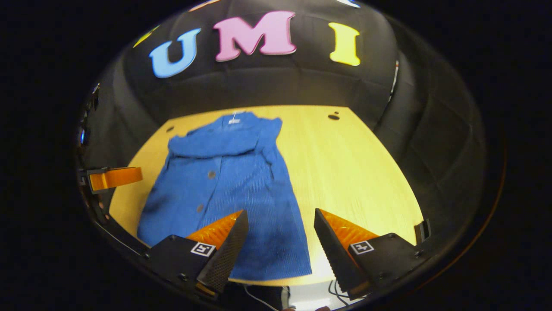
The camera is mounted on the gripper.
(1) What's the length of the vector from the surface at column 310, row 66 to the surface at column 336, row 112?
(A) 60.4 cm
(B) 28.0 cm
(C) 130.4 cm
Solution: B
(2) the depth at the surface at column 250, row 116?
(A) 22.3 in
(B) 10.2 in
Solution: A
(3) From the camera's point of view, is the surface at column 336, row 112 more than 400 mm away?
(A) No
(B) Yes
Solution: B
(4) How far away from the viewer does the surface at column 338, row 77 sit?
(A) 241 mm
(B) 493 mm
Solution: B
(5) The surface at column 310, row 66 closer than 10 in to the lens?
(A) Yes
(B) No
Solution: B
